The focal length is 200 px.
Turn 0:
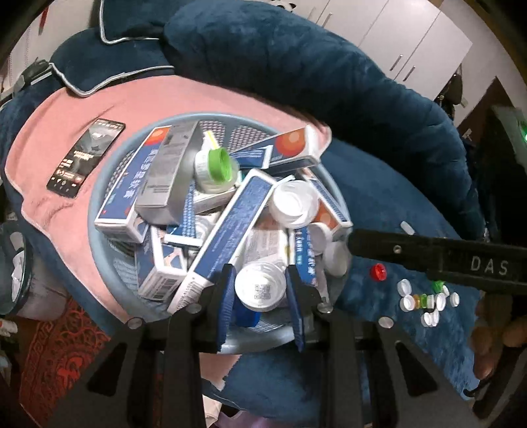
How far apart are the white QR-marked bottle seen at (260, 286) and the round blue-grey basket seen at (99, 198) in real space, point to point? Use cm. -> 14.2 cm
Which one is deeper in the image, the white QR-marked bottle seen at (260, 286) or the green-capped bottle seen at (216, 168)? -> the green-capped bottle
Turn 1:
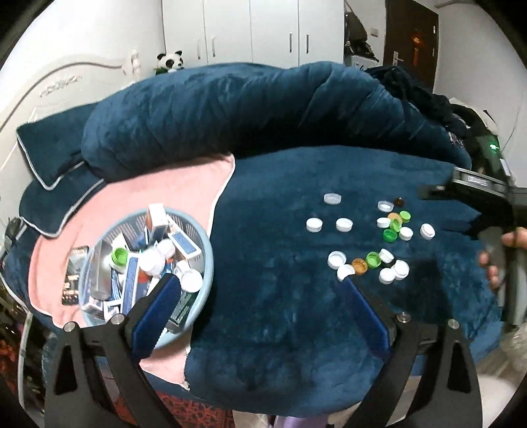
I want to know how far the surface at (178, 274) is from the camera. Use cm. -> 24.5 cm
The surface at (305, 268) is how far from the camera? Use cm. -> 33.2 cm
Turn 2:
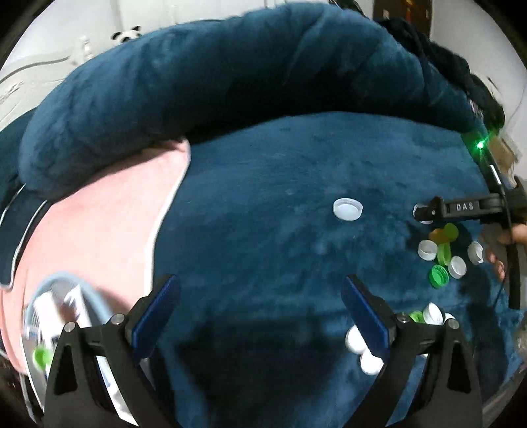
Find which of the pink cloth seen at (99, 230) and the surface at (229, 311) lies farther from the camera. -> the pink cloth seen at (99, 230)
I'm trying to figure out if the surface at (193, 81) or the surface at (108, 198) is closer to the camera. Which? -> the surface at (193, 81)
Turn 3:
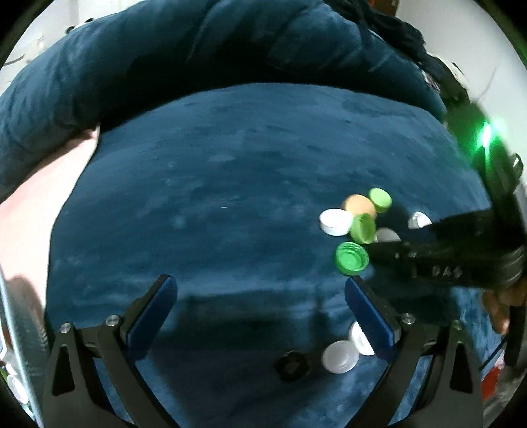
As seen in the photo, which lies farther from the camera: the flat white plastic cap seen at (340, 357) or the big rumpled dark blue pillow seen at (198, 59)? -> the big rumpled dark blue pillow
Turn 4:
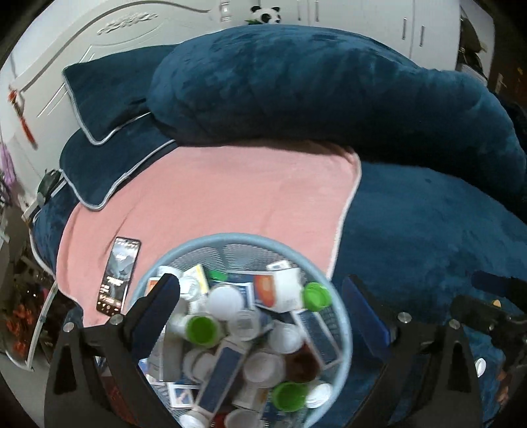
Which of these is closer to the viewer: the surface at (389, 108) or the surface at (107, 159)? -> the surface at (389, 108)
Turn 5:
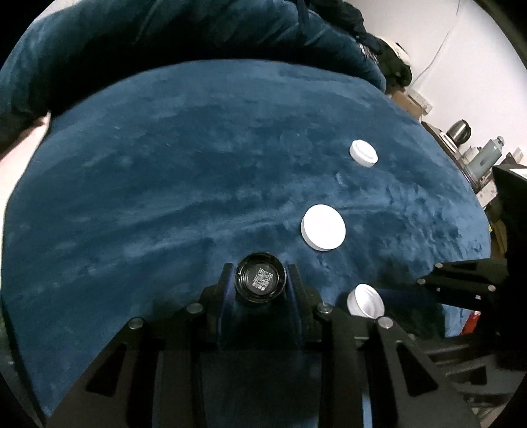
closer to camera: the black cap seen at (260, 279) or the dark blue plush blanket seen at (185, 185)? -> the black cap
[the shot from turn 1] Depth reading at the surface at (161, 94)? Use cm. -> 51.2 cm
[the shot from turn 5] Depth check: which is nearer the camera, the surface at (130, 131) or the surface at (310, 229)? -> the surface at (310, 229)
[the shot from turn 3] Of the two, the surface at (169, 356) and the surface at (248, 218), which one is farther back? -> the surface at (248, 218)
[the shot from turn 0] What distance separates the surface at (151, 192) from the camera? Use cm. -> 11.8 cm
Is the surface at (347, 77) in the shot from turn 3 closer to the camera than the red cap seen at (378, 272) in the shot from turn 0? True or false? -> false
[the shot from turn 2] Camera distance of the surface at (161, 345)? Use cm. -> 17.6 cm
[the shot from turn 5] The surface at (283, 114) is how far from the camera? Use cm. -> 26.9 cm
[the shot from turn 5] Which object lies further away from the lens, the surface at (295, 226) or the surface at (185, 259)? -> the surface at (295, 226)
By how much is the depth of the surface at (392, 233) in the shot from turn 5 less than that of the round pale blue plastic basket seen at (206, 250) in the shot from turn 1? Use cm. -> 9.5 cm
